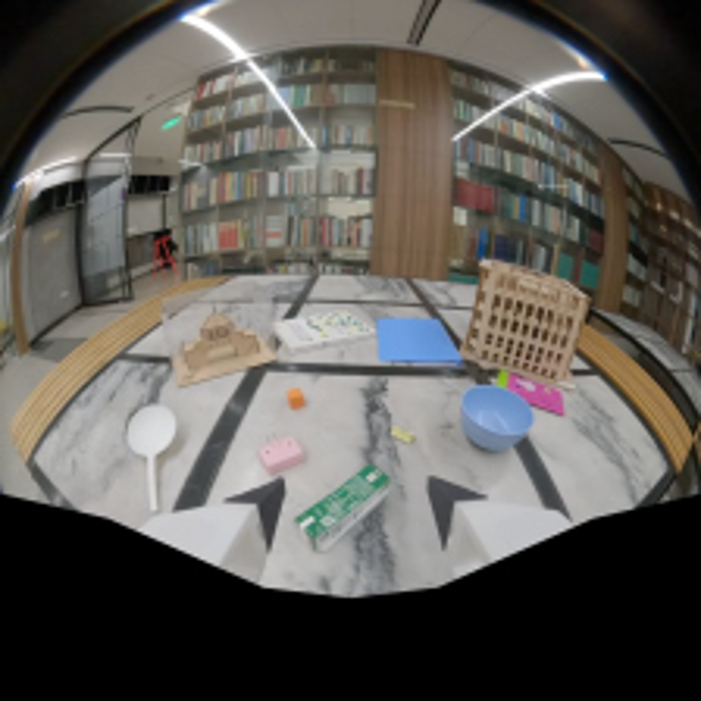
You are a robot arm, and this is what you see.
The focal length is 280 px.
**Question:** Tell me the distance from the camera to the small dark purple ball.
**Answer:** no small dark purple ball visible

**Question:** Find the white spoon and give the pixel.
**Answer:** (151, 433)

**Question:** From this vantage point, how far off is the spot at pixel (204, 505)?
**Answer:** 31.5 cm

